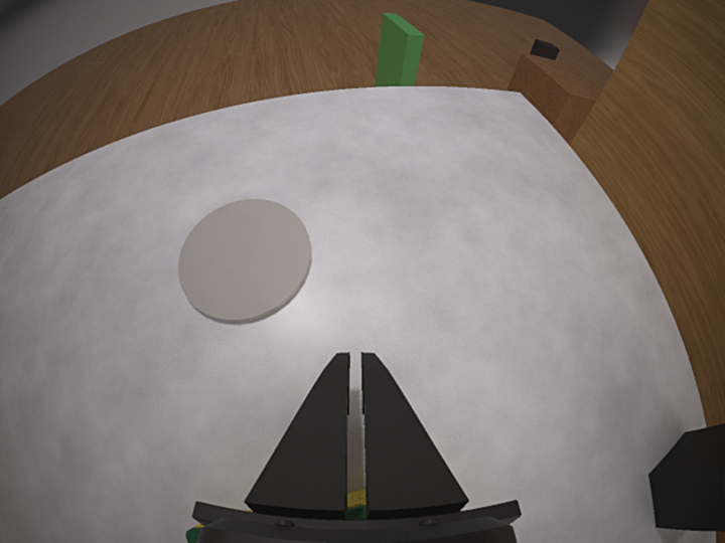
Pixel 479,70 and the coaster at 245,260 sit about 228 centimetres from each other.
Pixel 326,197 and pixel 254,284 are 8 centimetres apart.
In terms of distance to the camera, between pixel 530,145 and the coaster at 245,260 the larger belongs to pixel 530,145.
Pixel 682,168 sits 25 centimetres from the camera.
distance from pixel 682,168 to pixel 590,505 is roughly 43 centimetres
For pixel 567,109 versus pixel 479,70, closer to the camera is pixel 567,109.
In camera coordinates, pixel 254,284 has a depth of 17 centimetres.
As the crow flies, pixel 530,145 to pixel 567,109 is 83 centimetres.
